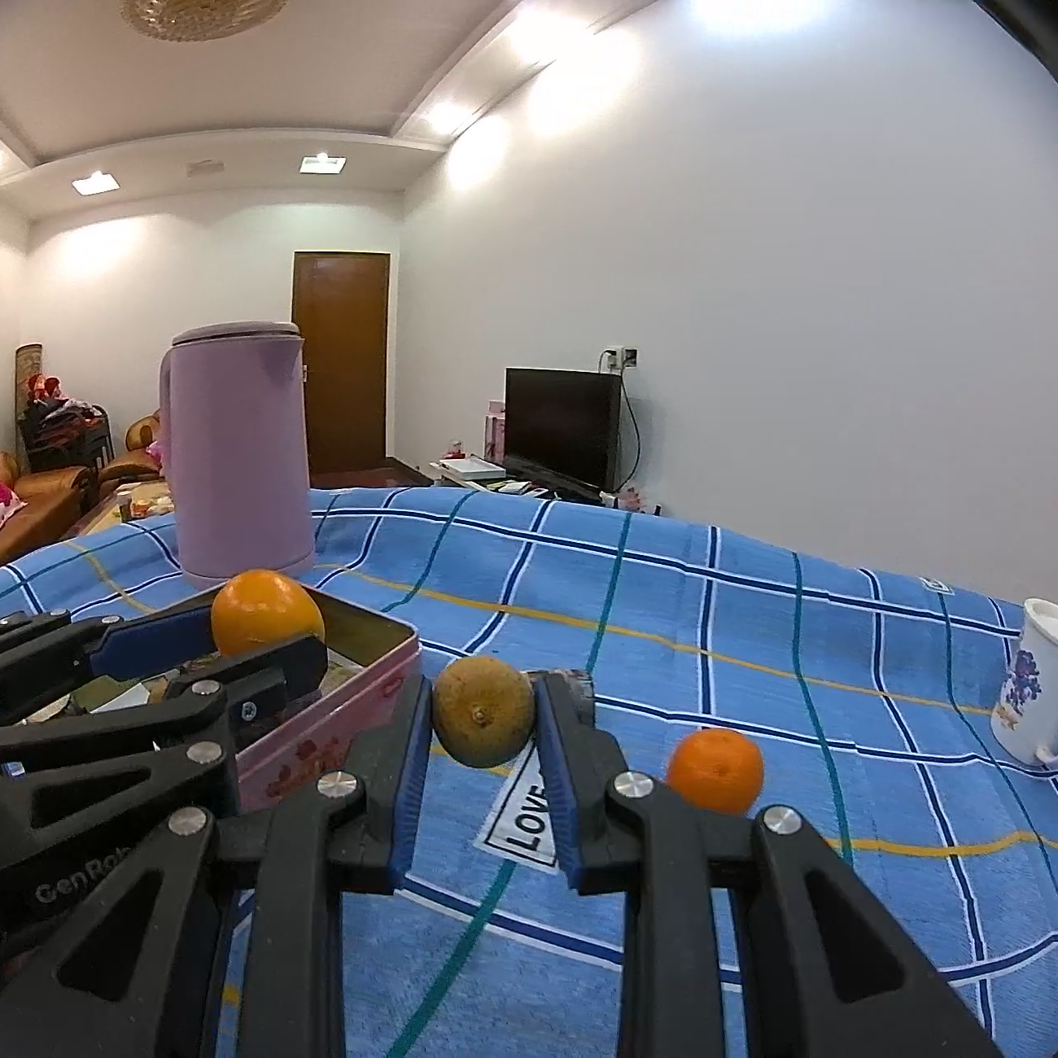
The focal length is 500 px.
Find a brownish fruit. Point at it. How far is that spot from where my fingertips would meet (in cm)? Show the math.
Where the fingertips would meet: pixel (483, 698), depth ≈ 12.9 cm
Brownish fruit: pixel (483, 710), depth ≈ 10.9 cm
Forward = object depth - fingertip depth = 10.9 - 12.9 = -2.0 cm
Right of the fingertips ≈ 0.0 cm
Down from the fingertips ≈ -0.3 cm
Total distance = √(forward² + right² + down²) = √((-2.0)² + 0.0² + (-0.3)²) = 2.0 cm
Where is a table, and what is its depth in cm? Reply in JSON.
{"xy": [758, 619], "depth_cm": 34.3}
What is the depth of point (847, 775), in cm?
20.0
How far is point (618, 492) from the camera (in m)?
1.87
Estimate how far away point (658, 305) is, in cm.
157.7
